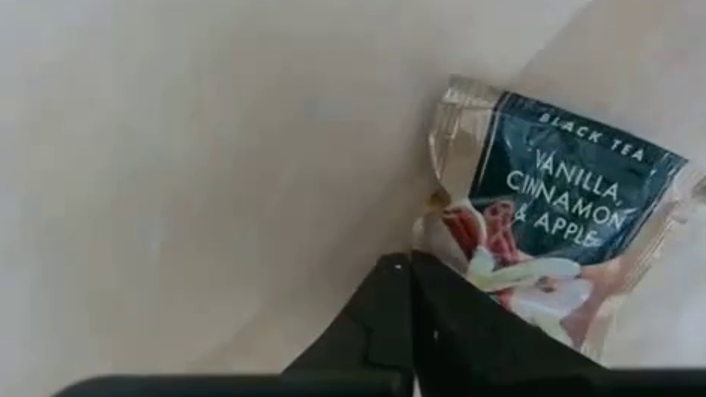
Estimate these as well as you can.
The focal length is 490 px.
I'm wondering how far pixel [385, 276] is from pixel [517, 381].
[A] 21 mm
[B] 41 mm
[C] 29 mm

B

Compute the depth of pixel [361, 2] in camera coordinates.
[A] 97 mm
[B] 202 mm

A

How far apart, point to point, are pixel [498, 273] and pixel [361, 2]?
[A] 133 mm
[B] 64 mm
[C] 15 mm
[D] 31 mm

B

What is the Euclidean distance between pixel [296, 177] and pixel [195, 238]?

25 mm

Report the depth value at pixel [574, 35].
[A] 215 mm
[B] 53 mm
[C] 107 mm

C

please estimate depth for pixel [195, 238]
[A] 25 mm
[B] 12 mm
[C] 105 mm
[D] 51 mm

C

